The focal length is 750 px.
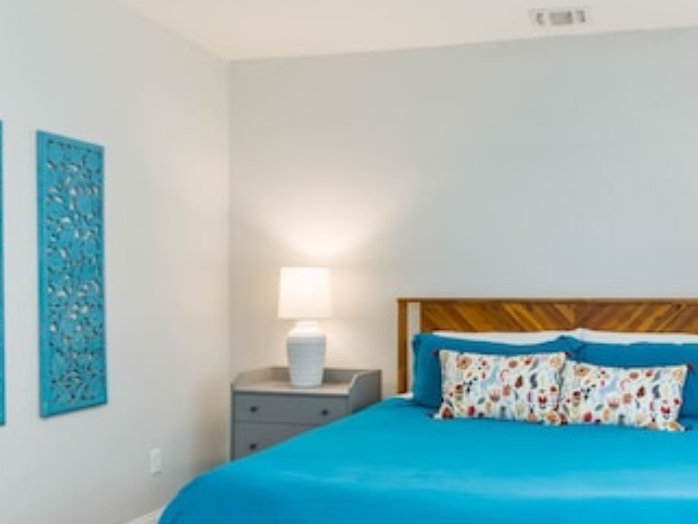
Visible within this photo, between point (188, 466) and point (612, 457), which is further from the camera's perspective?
point (188, 466)

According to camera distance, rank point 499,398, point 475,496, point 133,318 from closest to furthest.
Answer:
point 475,496
point 499,398
point 133,318

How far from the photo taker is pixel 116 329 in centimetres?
374

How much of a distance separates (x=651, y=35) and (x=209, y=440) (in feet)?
10.7

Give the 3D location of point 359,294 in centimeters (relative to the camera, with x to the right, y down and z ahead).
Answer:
(8, 19, 435)

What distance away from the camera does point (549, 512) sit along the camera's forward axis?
1.90m

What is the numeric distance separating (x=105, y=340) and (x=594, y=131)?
8.63 feet

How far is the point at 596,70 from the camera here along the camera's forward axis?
3.87 m

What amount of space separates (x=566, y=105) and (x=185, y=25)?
6.60 feet

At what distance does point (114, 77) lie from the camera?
12.4 feet

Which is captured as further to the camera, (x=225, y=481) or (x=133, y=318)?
(x=133, y=318)

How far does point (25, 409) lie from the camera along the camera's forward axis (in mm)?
3249

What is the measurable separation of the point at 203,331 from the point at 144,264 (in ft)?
2.04

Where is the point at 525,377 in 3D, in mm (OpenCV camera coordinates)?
(769, 503, 3176)

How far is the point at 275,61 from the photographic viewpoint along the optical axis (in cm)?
460

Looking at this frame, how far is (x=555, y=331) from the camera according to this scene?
3836mm

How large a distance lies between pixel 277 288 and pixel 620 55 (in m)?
2.33

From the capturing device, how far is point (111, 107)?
3.77 metres

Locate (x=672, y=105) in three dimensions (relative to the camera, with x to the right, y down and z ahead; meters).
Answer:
(1.68, -0.81, 3.72)

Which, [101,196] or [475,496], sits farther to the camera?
[101,196]

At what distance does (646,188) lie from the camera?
148 inches

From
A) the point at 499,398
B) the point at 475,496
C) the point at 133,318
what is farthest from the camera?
the point at 133,318

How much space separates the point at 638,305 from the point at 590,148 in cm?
87
